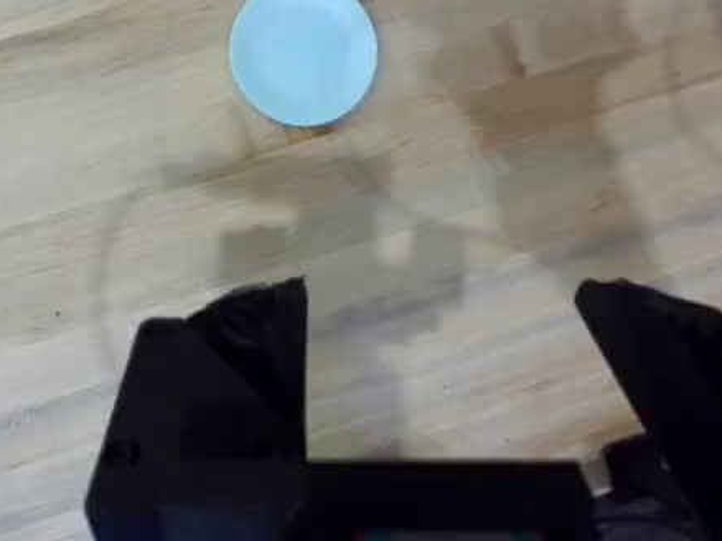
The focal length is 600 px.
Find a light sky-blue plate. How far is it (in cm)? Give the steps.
Location: (302, 30)
Edge pixels: (229, 51), (376, 51)
Size in pixels = 376 − 229 = 147 px
Physical size ≈ 11.4 cm
Depth = focal length × physical size ÷ size in pixels = 600 × 11.4 ÷ 147 = 46.5 cm
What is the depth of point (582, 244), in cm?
49.9
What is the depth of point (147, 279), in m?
0.475
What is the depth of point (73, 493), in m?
0.479
